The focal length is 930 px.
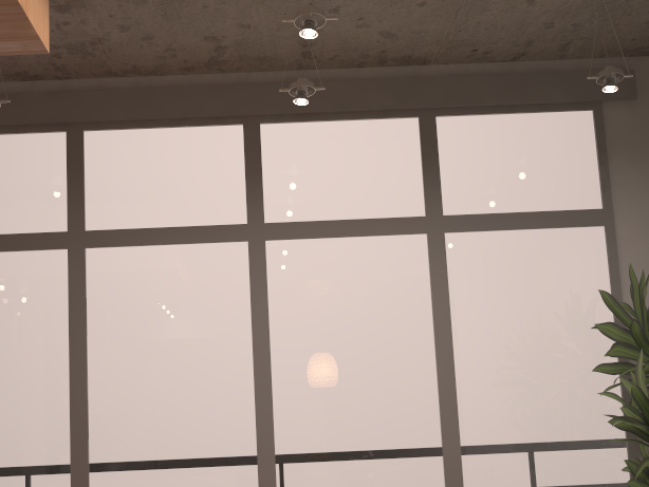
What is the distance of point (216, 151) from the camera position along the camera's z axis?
5.37m

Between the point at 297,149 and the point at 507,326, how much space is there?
156 centimetres

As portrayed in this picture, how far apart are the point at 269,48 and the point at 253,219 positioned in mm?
951

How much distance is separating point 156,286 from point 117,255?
288 mm

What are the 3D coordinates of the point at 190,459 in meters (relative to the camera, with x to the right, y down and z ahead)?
(-0.73, 1.18, 5.04)

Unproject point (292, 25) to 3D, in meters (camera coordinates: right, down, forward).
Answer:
(-0.17, -1.13, 4.87)

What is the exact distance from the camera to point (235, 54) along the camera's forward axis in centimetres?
520

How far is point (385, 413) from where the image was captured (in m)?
5.15

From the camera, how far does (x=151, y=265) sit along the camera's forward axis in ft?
17.1

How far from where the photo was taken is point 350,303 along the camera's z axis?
17.2 feet

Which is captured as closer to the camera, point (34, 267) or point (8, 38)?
point (8, 38)

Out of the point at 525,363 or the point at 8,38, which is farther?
the point at 525,363

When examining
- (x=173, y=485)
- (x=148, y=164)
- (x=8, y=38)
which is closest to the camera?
(x=8, y=38)

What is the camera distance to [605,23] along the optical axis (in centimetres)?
480

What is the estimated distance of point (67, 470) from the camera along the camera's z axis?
4984 mm

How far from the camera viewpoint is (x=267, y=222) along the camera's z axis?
5309 mm

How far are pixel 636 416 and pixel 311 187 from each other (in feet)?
6.94

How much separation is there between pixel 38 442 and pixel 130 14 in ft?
7.66

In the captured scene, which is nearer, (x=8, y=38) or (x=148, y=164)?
(x=8, y=38)

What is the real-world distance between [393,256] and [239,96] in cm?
128

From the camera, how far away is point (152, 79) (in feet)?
17.8

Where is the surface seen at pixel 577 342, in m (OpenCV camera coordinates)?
(1.41, 0.56, 5.29)

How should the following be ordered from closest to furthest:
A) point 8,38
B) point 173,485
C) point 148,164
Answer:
point 8,38 < point 173,485 < point 148,164
